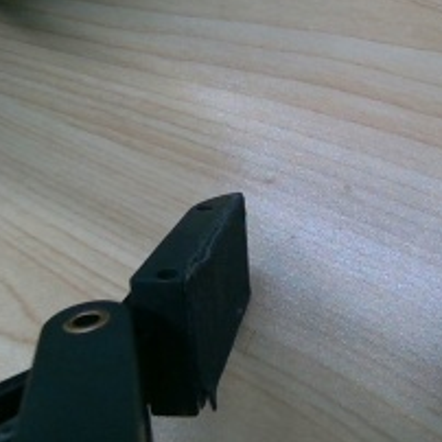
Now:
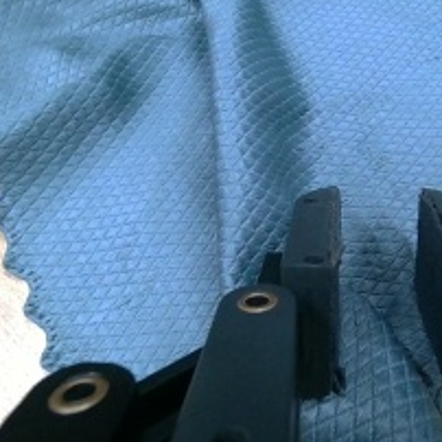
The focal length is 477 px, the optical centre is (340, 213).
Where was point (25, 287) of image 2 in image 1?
out of view
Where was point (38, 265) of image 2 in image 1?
out of view
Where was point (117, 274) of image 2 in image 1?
out of view
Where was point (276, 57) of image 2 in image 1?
out of view
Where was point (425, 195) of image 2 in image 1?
on the gripper
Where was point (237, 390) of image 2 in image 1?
on the gripper
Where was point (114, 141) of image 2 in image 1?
out of view
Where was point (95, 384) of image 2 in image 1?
on the gripper
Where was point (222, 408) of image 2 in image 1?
on the gripper
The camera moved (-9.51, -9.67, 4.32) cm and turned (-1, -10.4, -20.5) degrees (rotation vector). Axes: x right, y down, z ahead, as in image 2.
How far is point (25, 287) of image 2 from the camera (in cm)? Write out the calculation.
Match in image 1: out of view, so can't triangulate
Depth ≈ 11.1 cm
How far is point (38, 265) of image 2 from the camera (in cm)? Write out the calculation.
Match in image 1: out of view, so can't triangulate
Depth ≈ 11.3 cm
